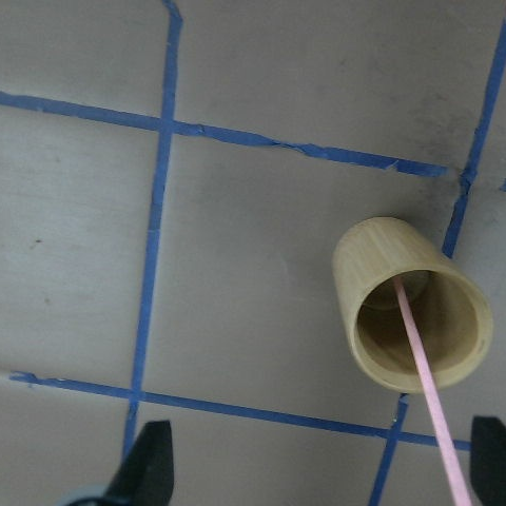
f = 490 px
Figure out if the end effector must move up or down in its own image frame to point at the wooden cup at (382, 248). Reply in plain English.
Answer: Up.
Relative to my gripper, is the wooden cup at (382, 248) on the left or the right? Reply in plain English.
Answer: That's right.
How far is the wooden cup at (382, 248) beyond where the jaws currently end, along the gripper axis in meters? Reply in plain English.
Answer: 0.15 metres from the fingertips.
